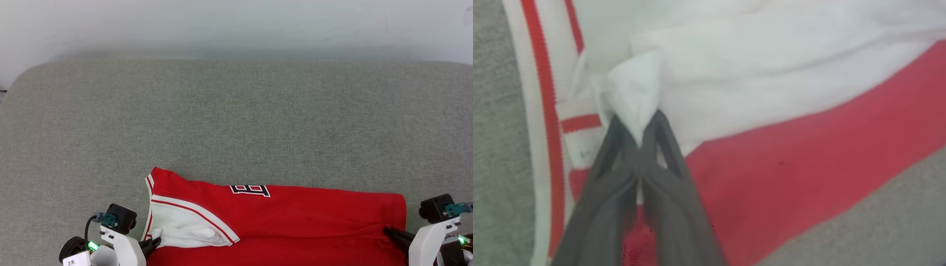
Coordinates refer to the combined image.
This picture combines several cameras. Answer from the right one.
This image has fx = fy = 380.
Need depth of pixel (808, 16) from the camera.
A: 67mm
B: 117mm
C: 204mm
D: 356mm
B: 117mm

Depth to pixel (851, 118), please.
A: 286mm
B: 139mm
C: 33mm
D: 67mm
B: 139mm

how far is pixel (682, 86) from pixel (873, 40) in real life
A: 69mm
B: 104mm
A: 69mm

distance camera pixel (727, 203)
A: 122mm
B: 258mm
C: 1160mm
D: 548mm
A: 122mm

Range to pixel (798, 44)?
A: 116mm
B: 175mm
C: 78mm
D: 52mm
A: 116mm

how far away is pixel (851, 118) from pixel (727, 203)
A: 26mm
B: 115mm
C: 54mm
C: 54mm

